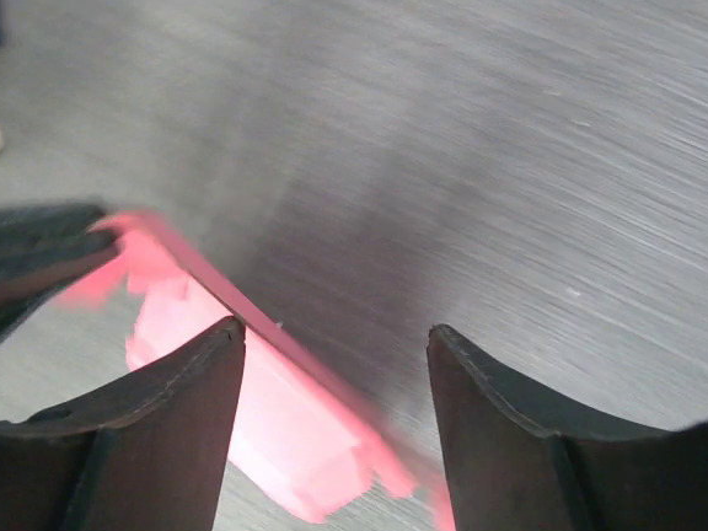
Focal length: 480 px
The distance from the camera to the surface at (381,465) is 29.7 cm.
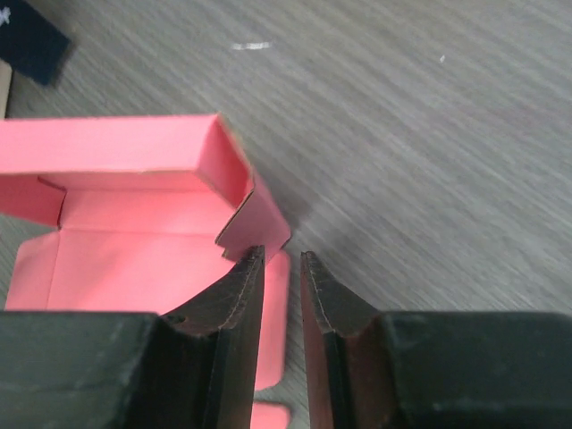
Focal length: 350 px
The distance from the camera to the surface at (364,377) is 4.4 cm.
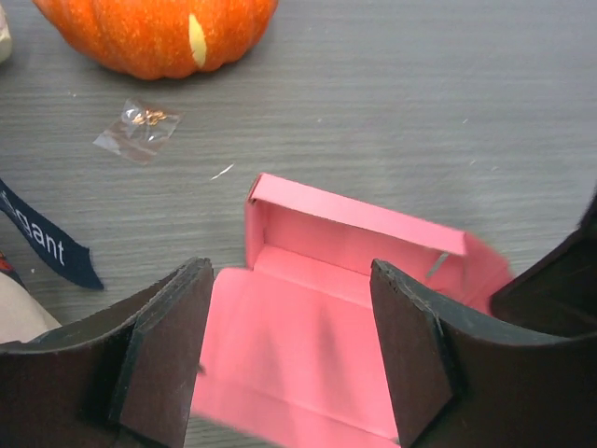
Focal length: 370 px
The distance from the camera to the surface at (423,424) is 9.1 cm.
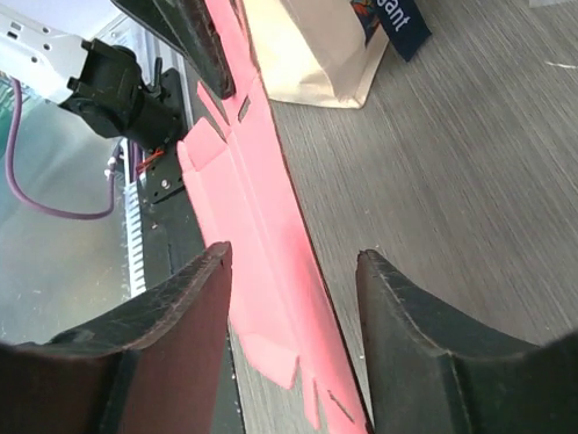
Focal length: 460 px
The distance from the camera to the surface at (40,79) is 45.2 cm.
